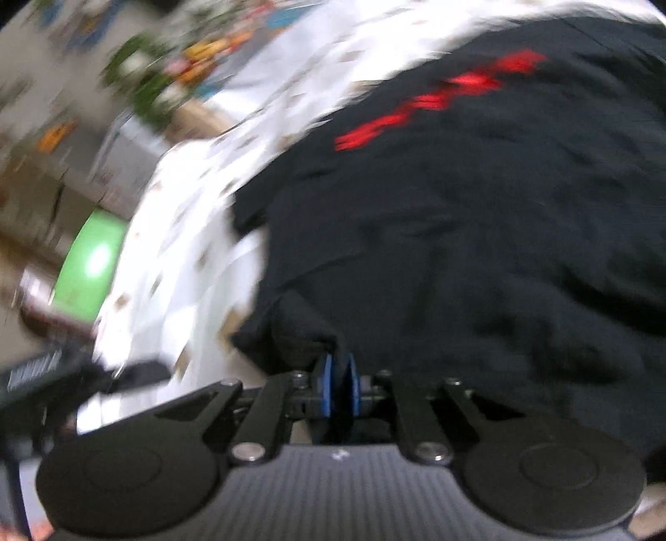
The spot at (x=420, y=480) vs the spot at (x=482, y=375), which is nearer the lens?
The spot at (x=420, y=480).
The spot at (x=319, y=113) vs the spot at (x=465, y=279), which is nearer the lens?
The spot at (x=465, y=279).
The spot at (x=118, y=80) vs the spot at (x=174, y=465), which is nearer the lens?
The spot at (x=174, y=465).
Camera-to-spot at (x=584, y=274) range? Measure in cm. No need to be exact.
Approximately 13 centimetres.
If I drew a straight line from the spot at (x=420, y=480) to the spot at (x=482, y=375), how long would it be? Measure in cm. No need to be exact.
Approximately 12 centimetres.
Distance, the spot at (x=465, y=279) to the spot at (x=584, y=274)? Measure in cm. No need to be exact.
Approximately 7 centimetres.
